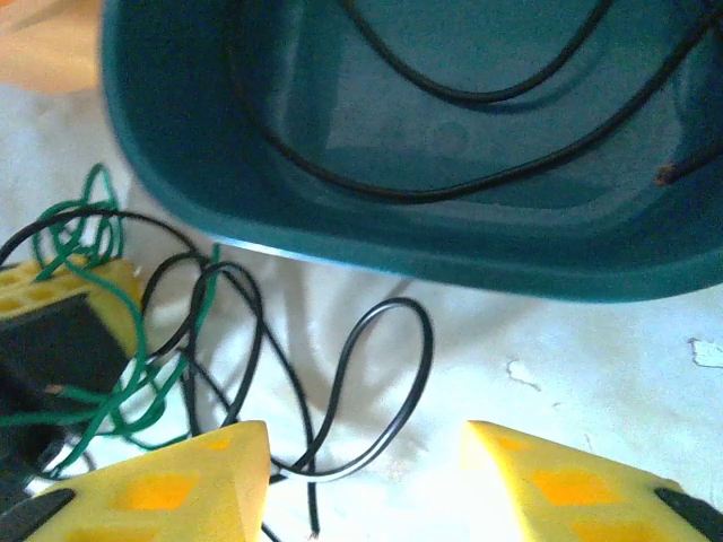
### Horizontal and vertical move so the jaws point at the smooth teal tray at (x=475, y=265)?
right by 2.0 centimetres / up by 3.8 centimetres

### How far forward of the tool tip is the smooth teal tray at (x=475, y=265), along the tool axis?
0.6 centimetres

